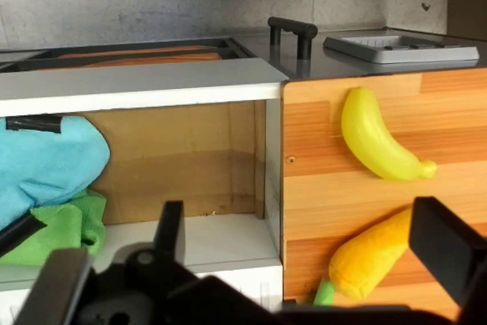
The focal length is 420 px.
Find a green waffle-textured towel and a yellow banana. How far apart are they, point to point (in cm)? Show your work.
Green waffle-textured towel: pixel (72, 219), depth ≈ 35.8 cm
Yellow banana: pixel (386, 158), depth ≈ 31.5 cm
Gap in the image plane ≈ 25.8 cm
Depth gap = 35.8 − 31.5 = 4.3 cm
Straight-line distance = √(gap in the image plane² + depth gap²) = √(25.8² + 4.3²) = 26.2 cm
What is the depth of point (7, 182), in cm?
36.5
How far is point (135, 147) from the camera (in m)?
0.41
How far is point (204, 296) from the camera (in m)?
0.09
